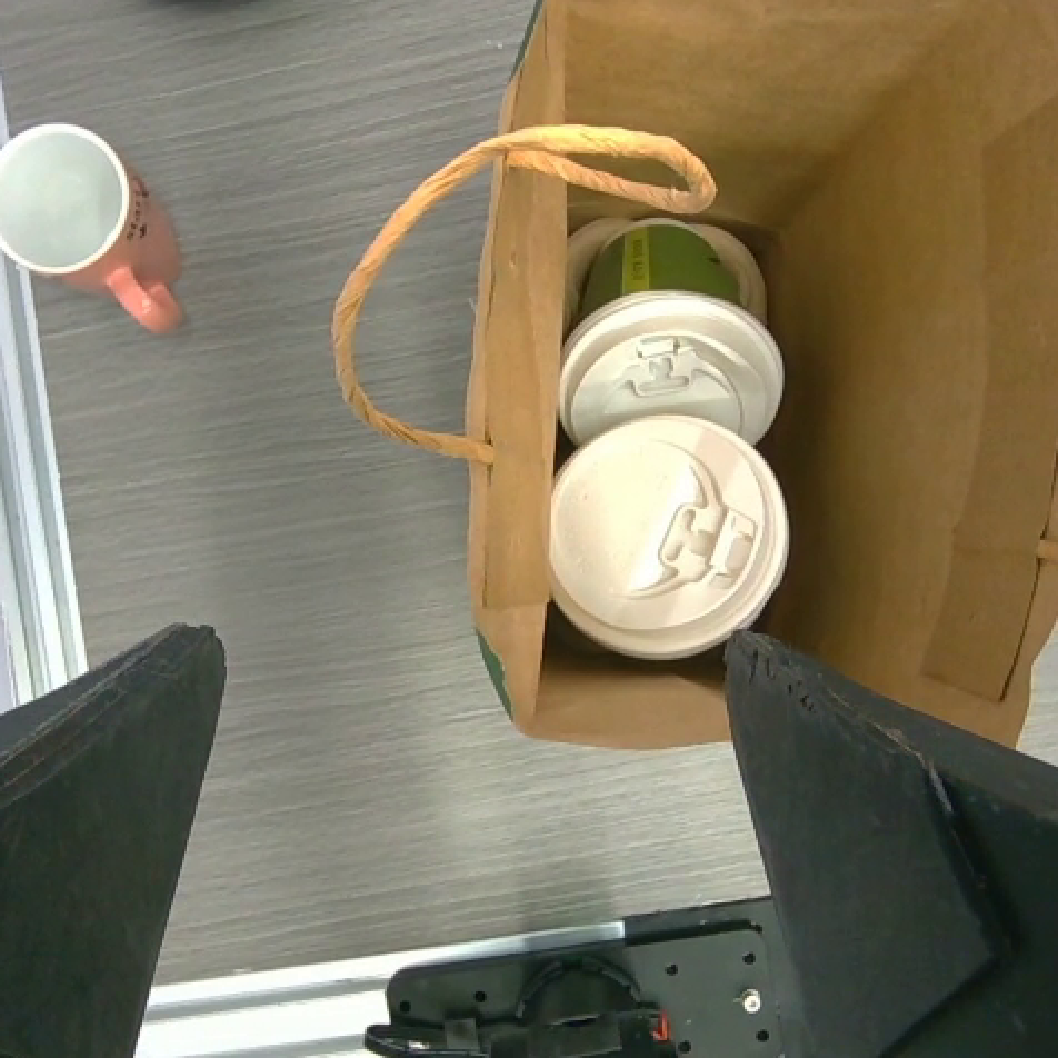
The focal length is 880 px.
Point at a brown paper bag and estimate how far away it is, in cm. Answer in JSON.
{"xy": [916, 156], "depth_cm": 27.3}
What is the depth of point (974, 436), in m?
0.238
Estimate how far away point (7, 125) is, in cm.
48.8
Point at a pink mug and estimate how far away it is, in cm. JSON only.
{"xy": [72, 212], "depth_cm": 42.2}
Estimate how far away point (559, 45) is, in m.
0.243
